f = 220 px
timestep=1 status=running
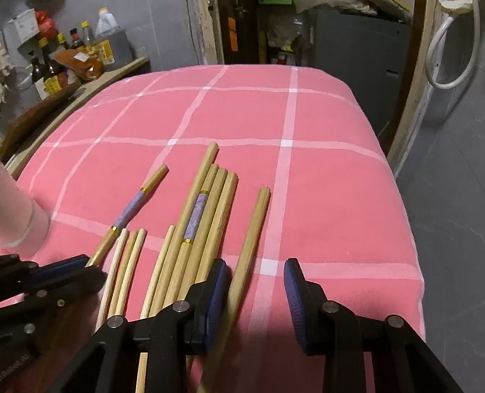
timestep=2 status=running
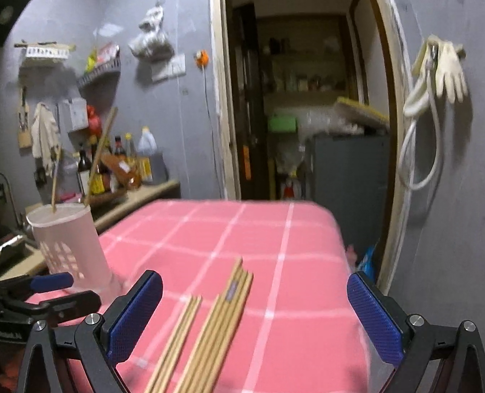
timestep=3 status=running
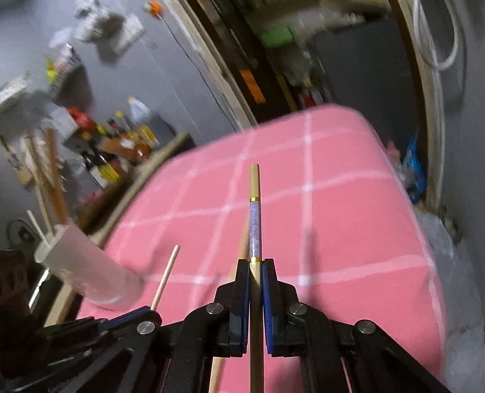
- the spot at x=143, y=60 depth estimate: 68.0 cm
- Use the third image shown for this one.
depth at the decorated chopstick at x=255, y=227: 12.8 cm
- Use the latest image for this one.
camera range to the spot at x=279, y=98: 148.1 cm
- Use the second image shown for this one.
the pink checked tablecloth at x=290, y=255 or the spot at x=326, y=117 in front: the pink checked tablecloth at x=290, y=255
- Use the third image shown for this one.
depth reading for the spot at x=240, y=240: 23.2 cm
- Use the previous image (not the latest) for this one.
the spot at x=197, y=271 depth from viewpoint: 30.8 cm
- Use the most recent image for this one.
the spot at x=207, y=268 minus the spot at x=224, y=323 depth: 14.8 cm
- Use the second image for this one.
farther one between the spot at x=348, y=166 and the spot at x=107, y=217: the spot at x=348, y=166
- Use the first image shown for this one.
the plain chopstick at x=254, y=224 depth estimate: 13.5 cm
